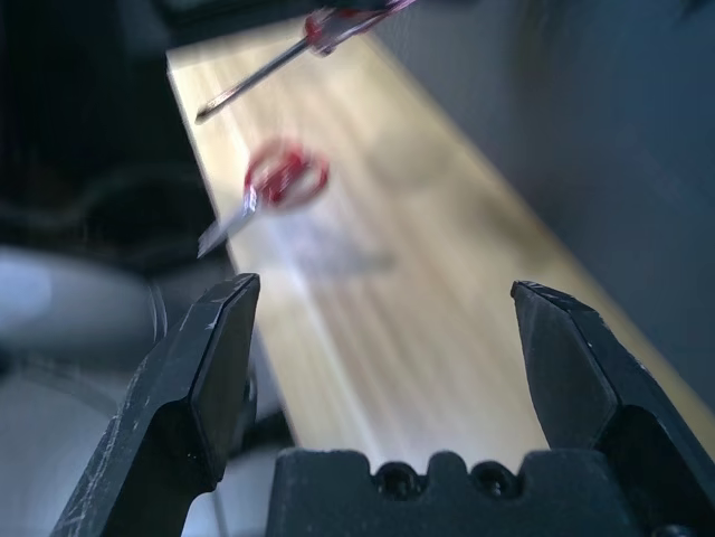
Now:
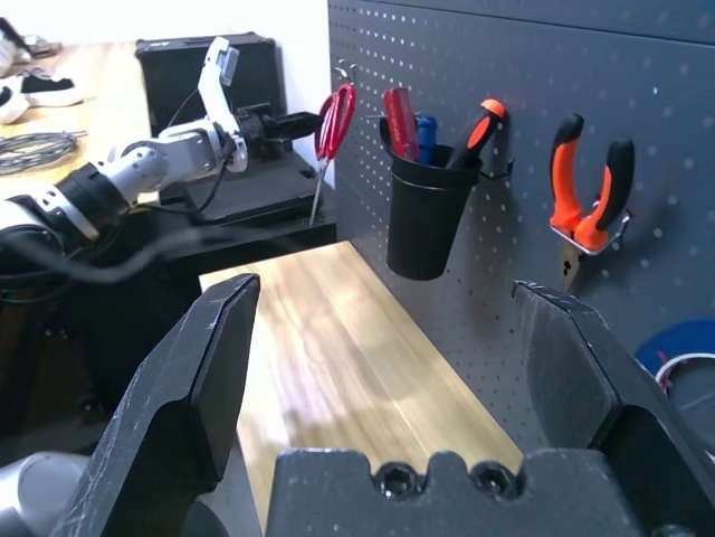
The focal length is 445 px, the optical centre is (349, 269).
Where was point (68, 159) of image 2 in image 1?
out of view
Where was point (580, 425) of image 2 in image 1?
on the gripper
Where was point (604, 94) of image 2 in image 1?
out of view
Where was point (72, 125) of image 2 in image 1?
out of view
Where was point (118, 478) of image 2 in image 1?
on the gripper
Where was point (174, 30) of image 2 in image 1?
out of view
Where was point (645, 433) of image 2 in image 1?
on the gripper
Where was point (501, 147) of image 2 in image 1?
out of view
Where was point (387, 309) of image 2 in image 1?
[399, 82]
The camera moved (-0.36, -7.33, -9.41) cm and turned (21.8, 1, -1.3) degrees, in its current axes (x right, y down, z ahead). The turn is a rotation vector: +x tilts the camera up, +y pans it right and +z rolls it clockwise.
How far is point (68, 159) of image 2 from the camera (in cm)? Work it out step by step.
In image 1: out of view, so can't triangulate
Estimated depth ~ 92.5 cm
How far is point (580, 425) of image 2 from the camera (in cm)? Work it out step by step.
In image 1: it moves with the camera, so can't triangulate
Estimated depth ~ 8.8 cm
